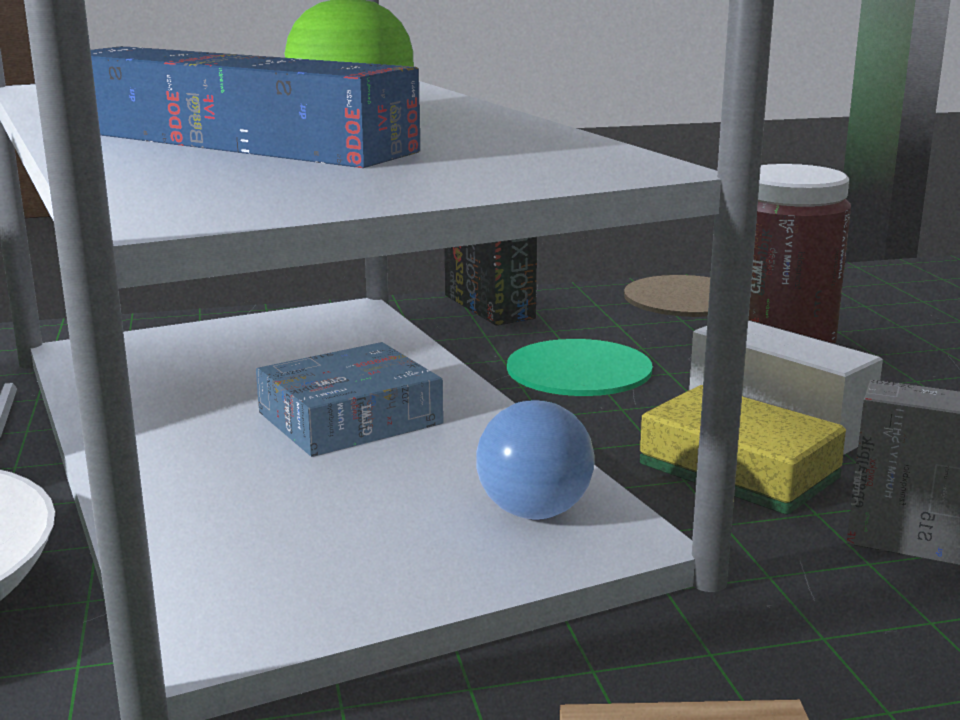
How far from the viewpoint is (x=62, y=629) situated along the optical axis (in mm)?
505

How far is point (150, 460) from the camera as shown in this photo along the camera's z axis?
63.0 cm

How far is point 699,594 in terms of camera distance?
1.736 ft

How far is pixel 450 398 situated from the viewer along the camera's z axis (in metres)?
0.710

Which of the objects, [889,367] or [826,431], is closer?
[826,431]

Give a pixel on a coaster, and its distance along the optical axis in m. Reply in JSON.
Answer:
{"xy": [671, 295], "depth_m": 0.937}

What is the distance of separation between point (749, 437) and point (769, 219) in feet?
0.718

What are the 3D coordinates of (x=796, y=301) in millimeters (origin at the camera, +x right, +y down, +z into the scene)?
(214, -40, 792)

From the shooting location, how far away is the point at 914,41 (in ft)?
6.187

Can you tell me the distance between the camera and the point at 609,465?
0.655 metres

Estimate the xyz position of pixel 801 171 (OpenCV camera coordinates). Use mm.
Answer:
(222, -130, 808)

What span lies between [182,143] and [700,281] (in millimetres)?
538

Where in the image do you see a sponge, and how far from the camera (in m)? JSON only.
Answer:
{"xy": [768, 449], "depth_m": 0.601}

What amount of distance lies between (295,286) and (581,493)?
2572 millimetres

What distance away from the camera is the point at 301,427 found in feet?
2.084

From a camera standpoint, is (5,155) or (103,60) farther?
(5,155)

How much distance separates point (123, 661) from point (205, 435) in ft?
0.829

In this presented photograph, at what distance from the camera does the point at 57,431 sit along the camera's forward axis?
66.6 cm

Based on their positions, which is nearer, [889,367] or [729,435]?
[729,435]
